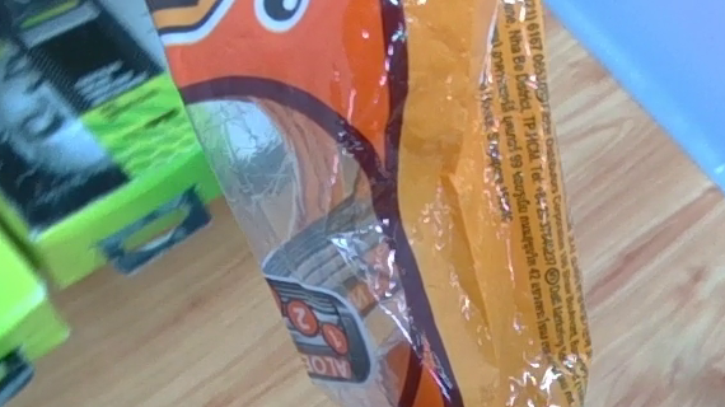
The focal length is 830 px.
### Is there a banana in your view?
No, there isn't one.

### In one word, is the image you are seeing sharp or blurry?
Blurry

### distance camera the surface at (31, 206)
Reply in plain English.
The surface at (31, 206) has a depth from the camera of 15.4 inches.

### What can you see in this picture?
A shiny orange plastic package with a clear window lies over a wood-grain surface, with bright green and black packaging on the left and a pale blue object in the upper right corner.

